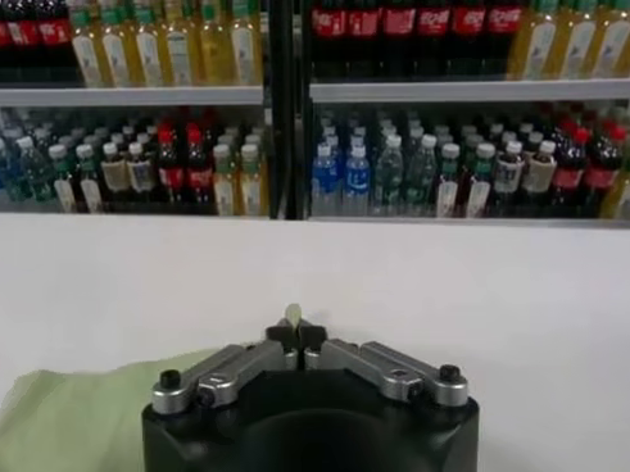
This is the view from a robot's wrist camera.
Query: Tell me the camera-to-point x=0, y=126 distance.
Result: 120 cm
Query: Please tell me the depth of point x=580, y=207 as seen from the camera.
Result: 107 cm
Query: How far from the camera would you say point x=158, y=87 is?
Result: 95 cm
